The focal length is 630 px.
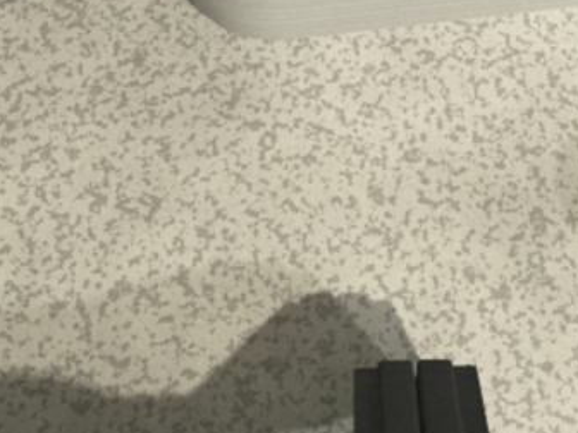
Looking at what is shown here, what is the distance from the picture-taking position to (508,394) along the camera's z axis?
5.44 inches

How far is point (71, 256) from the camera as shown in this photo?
0.513ft

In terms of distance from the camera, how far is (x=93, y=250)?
156 millimetres

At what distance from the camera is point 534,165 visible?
14.9cm

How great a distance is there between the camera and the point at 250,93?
16.1 centimetres

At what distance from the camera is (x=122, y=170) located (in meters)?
0.160

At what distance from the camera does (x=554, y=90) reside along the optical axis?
15.3 cm

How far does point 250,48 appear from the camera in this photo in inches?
6.46
